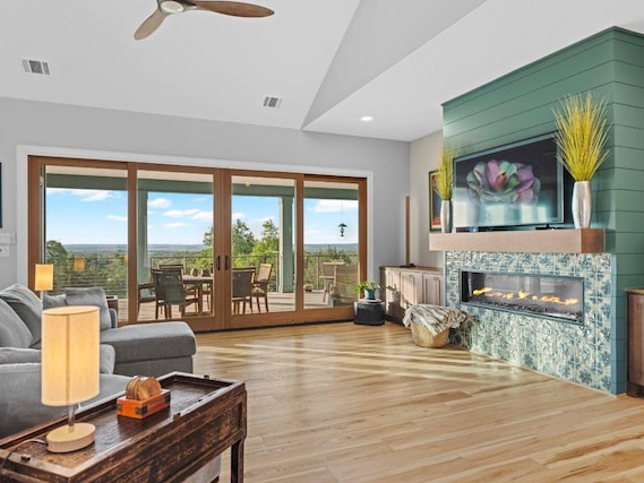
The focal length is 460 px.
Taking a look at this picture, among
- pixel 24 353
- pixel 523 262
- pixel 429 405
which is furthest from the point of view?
pixel 523 262

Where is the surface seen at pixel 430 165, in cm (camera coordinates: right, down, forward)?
(161, -112, 680)

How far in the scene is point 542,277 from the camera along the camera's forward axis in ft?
13.8

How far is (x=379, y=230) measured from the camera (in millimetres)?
7138

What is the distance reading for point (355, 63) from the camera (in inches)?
195

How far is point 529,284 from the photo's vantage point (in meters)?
4.40

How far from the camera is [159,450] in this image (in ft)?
4.81

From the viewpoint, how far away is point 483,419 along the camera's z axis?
311 centimetres

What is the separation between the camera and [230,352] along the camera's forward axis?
5069 millimetres

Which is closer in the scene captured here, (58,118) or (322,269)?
(58,118)

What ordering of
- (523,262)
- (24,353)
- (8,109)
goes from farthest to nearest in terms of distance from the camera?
(8,109)
(523,262)
(24,353)

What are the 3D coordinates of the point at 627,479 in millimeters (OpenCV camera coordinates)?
(1549, 1205, 2326)

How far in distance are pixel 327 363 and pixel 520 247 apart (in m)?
2.13

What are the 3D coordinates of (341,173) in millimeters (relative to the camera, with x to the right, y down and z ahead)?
(288, -1020, 6887)

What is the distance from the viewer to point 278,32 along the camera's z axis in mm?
4800

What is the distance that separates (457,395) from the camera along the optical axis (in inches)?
141

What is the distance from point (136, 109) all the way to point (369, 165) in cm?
336

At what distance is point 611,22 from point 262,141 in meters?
4.21

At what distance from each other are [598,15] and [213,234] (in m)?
4.79

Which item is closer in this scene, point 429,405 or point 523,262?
point 429,405

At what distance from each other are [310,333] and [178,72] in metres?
3.61

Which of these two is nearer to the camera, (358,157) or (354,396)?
(354,396)

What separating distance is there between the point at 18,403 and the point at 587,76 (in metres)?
4.38
